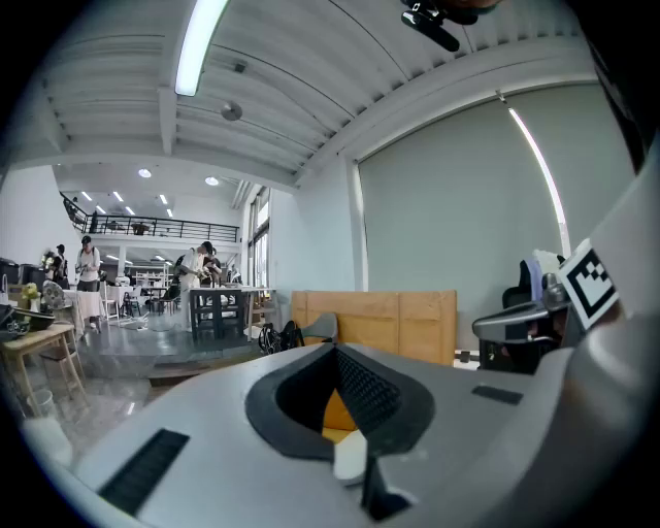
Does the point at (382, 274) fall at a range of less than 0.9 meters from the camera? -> no
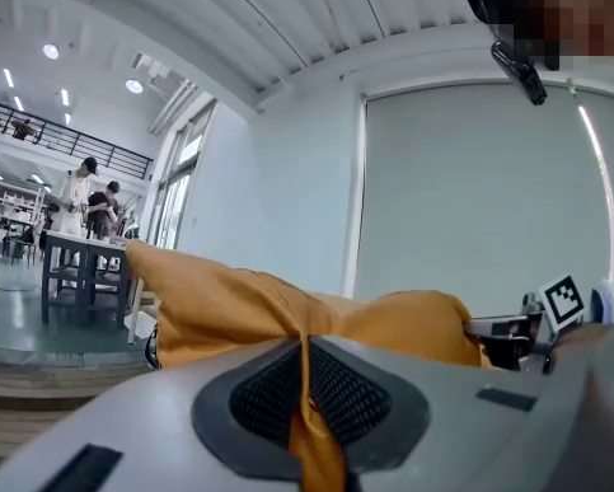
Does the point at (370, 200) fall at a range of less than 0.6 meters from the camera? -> no
